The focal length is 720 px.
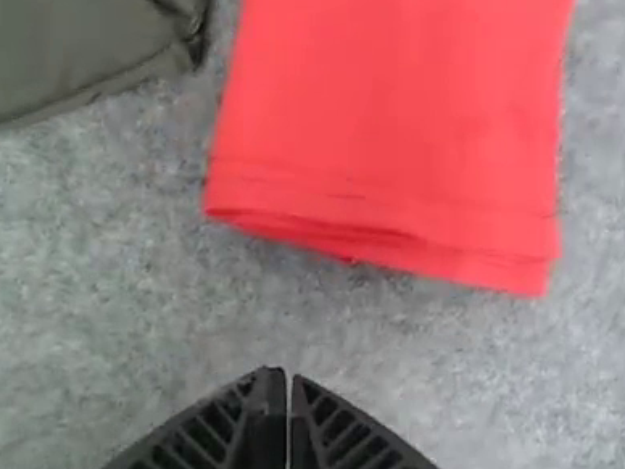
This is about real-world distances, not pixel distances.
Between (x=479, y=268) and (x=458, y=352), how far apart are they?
0.138 ft

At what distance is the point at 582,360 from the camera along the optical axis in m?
0.325

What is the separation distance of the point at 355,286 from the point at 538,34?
130 millimetres

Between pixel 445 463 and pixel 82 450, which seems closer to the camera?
pixel 82 450

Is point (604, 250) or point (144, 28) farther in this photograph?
point (604, 250)

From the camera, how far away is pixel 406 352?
298 millimetres

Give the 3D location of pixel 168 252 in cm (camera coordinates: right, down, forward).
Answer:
(-5.3, 0.7, 27.1)

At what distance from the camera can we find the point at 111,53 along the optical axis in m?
0.272

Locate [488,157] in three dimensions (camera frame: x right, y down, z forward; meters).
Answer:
(0.070, -0.031, 0.290)

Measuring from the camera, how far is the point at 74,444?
0.253 meters

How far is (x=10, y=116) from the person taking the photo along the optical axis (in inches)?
10.20

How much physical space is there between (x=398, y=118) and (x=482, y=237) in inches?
2.24

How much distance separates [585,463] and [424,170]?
15.7cm

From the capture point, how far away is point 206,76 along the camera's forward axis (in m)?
0.283

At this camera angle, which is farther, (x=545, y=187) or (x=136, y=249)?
(x=545, y=187)

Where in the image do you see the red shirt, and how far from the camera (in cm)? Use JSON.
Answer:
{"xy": [392, 78], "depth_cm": 27.8}

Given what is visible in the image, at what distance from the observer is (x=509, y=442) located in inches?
12.15

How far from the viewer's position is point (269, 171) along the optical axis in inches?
9.94
